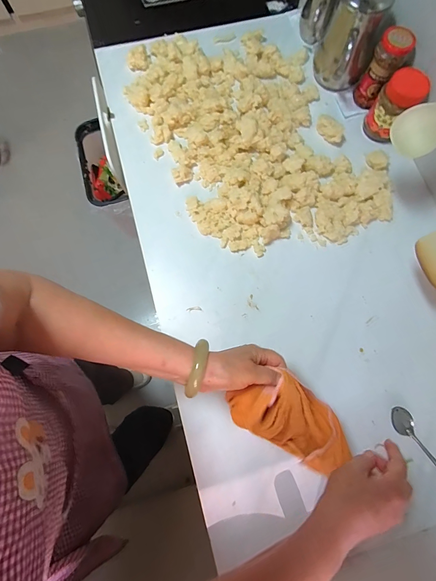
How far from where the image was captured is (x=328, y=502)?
1.045ft

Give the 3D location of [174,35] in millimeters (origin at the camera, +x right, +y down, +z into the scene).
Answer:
(-101, -594, 697)

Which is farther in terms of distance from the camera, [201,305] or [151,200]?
[151,200]

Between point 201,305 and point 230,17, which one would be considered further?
point 230,17

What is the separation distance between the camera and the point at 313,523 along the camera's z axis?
31.0cm

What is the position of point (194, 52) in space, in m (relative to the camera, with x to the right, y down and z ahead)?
(-0.052, -0.529, 0.666)

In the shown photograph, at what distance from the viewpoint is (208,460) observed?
1.604ft

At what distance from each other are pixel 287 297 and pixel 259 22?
2.230 feet

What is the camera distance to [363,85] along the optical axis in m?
0.632

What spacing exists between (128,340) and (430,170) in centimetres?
66.4

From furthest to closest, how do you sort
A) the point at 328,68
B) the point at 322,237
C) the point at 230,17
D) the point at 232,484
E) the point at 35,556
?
the point at 230,17, the point at 328,68, the point at 322,237, the point at 232,484, the point at 35,556

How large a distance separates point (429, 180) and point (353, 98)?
24.7 centimetres

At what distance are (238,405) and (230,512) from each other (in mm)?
208

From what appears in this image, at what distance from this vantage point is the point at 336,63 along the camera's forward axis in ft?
2.084

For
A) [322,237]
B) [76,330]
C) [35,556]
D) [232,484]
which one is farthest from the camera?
[322,237]

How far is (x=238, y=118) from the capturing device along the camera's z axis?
628 millimetres

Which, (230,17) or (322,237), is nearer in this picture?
(322,237)

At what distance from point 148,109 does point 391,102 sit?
0.487 metres

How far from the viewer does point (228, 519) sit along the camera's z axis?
471 millimetres

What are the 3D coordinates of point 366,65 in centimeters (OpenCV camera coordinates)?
(31.0, -47.1, 62.7)

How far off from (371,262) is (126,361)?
0.485 meters

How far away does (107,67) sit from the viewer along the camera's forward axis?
68.6 centimetres

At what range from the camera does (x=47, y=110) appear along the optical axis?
1.616m
